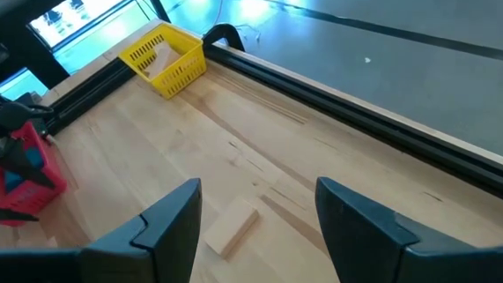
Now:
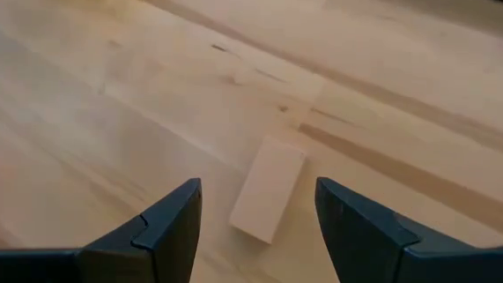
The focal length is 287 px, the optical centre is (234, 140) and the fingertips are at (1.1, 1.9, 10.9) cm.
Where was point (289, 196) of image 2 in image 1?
[239, 229]
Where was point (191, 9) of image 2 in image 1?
[225, 121]
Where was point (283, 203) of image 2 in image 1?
[234, 232]
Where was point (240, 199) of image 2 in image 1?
[212, 225]
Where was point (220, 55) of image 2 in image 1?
[231, 148]
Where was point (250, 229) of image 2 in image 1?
[213, 246]
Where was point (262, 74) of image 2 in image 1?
[250, 163]
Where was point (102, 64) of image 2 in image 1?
[169, 141]
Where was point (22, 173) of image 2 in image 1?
[105, 191]
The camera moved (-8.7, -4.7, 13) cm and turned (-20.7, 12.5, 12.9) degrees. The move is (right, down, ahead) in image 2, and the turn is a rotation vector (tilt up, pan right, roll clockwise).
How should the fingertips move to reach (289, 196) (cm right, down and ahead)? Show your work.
Same point in image 1: (239, 229)
Lens distortion: small
With the camera's turn undone = (239, 229) rotated by (20.7, -12.5, -12.9) degrees = (184, 127)
Parallax in x = 184 - 289 = -105 px
Pixels from centre = 184 - 234 = -50 px
Depth = (focal length · move right - pixels from centre · move ahead) / parallax = (287 · (-8.7) - (-50) · 13) / (-105) = (-2496.9 - (-650)) / (-105) = -1846.9 / (-105) = 17.6 cm
Right of the camera = (x - centre x) · depth / focal length = (289 - 234) · 17.6 / 287 = 3.4 cm
Down from the camera = (y - centre y) · depth / focal length = (196 - 140) · 17.6 / 287 = 3.4 cm
From the fingertips = (right, down, depth) - fingertips = (3.4, 3.4, 17.6) - (1.1, 1.9, 10.9) = (2.3, 1.5, 6.7) cm
Between the fingers? no
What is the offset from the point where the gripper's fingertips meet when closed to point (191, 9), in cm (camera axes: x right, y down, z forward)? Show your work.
Same point in image 1: (225, 121)
Lens distortion: small
With the camera's turn undone = (225, 121) rotated by (20.7, -12.5, -12.9) degrees = (139, 18)
Parallax in x = 139 - 191 = -52 px
Pixels from centre = 139 - 234 = -95 px
Depth = (focal length · move right - pixels from centre · move ahead) / parallax = (287 · (-8.7) - (-95) · 13) / (-52) = (-2496.9 - (-1235)) / (-52) = -1261.9 / (-52) = 24.3 cm
Right of the camera ≈ -3.7 cm
Down from the camera ≈ -11.2 cm
From the fingertips = (right, down, depth) - fingertips = (-3.7, -11.2, 24.3) - (1.1, 1.9, 10.9) = (-4.8, -13.1, 13.4) cm
Between the fingers? no
